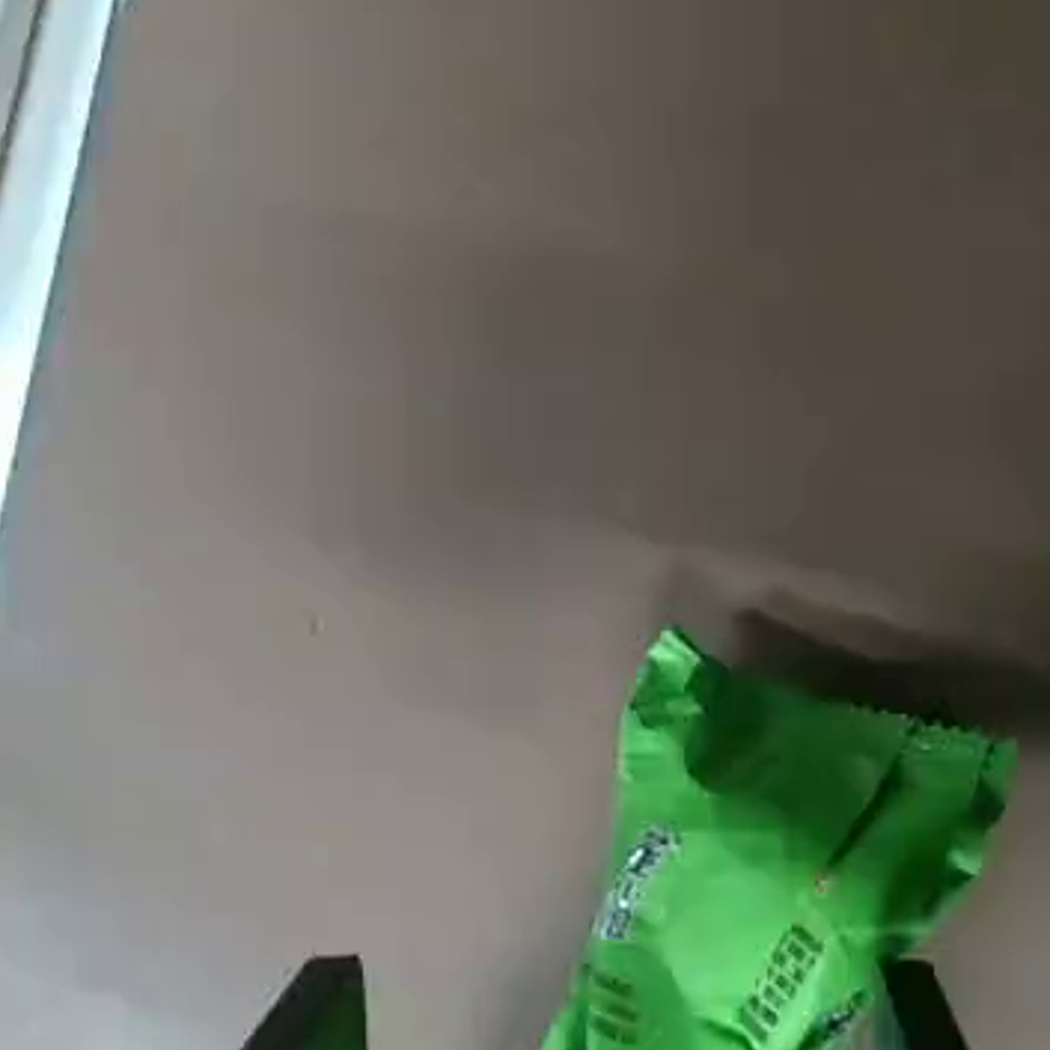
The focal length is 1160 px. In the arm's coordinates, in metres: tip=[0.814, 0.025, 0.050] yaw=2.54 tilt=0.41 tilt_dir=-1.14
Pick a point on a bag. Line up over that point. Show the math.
Bag: at (759, 965)
Spot straight below the gripper: (630, 987)
Offset right in the image: about 0.016 m
Offset up in the image: about 0.003 m
Image right, in the arm's axes = (cos(yaw), sin(yaw)) = (cos(2.54), sin(2.54)) = (-0.824, 0.566)
Image up, in the arm's axes = (-sin(yaw), cos(yaw)) = (-0.566, -0.824)
Move = offset right * image right + offset up * image up = 0.016 * (-0.824, 0.566) + 0.003 * (-0.566, -0.824) = (-0.015, 0.007) m
Target = tip + move = (0.814, 0.025) + (-0.015, 0.007) = (0.799, 0.032) m
Length of the move = sqrt((-0.015)^2 + 0.007^2) = 0.017 m
Lined up before the move (within 0.02 m)? 0.017 < 0.02, so yes
